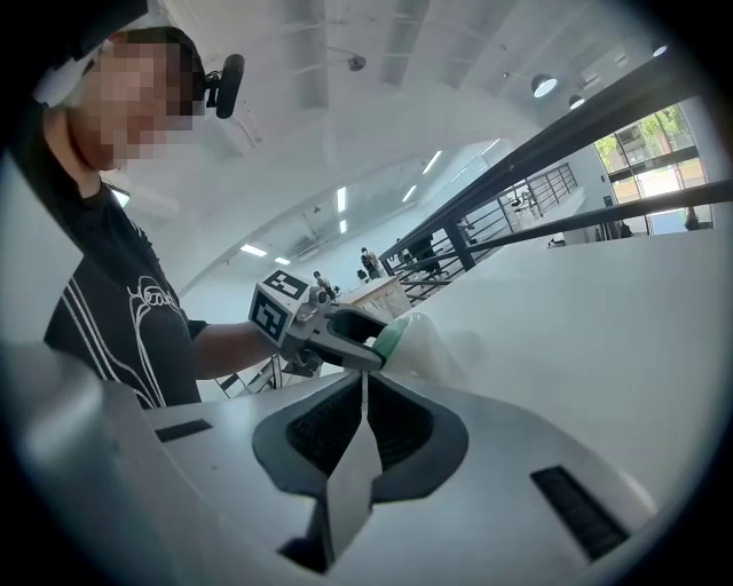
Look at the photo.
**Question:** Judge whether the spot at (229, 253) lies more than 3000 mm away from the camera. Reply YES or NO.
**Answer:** NO

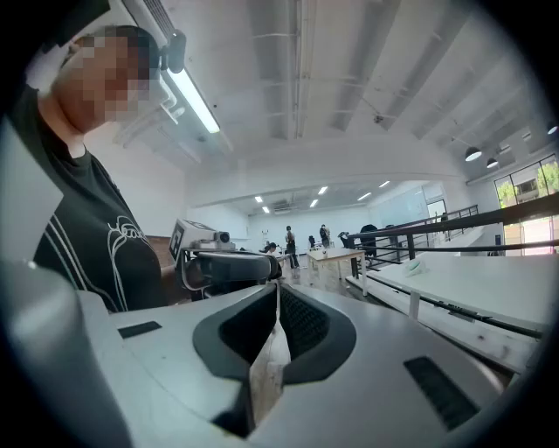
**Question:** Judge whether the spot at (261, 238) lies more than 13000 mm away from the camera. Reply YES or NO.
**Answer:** NO

